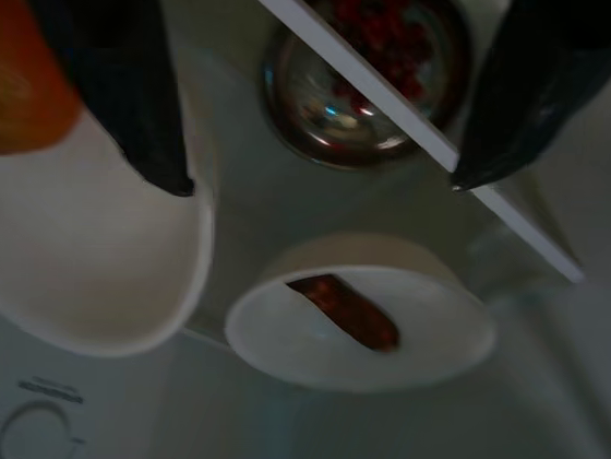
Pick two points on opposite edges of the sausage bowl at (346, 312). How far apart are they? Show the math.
Physical span ≈ 13.7 cm
Opposite edges: (229, 312), (487, 312)
Span in pixels = 487 - 229 = 258 px
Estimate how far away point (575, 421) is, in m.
0.24
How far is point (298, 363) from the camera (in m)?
0.31
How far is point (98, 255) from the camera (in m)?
0.21
